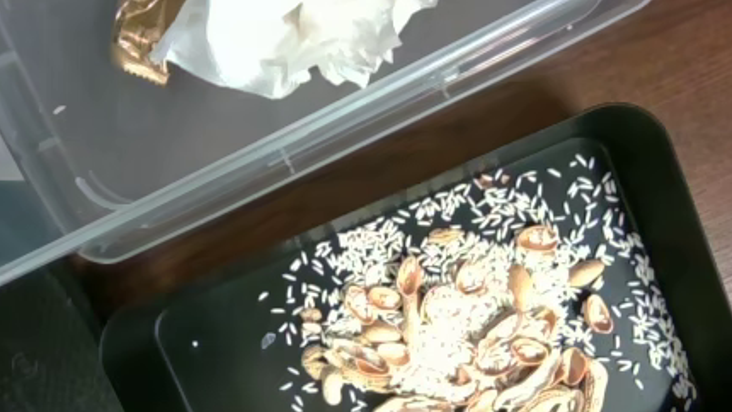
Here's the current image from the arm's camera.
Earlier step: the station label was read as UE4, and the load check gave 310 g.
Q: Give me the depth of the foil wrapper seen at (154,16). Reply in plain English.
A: 24.8 centimetres from the camera.
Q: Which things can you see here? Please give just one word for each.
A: Tissue, wrapper, bin, tray, rice, shells, table
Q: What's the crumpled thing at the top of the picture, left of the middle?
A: White tissue
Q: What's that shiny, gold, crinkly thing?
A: A foil wrapper
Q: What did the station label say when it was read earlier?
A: The station label read UE4.
